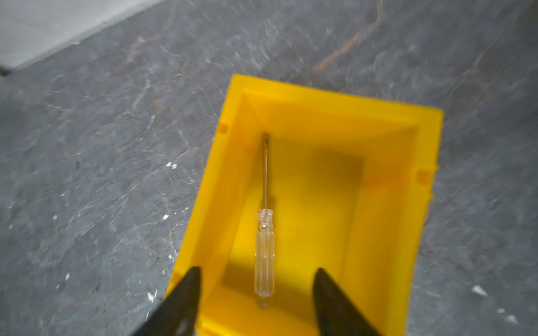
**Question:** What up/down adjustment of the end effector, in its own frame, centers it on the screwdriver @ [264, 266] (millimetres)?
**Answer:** down by 60 millimetres

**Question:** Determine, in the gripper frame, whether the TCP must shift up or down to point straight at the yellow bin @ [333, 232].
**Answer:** down

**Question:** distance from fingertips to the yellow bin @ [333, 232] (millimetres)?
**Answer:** 93 millimetres

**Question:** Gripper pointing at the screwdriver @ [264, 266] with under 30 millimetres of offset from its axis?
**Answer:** no

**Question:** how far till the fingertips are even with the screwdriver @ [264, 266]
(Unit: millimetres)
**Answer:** 51 millimetres

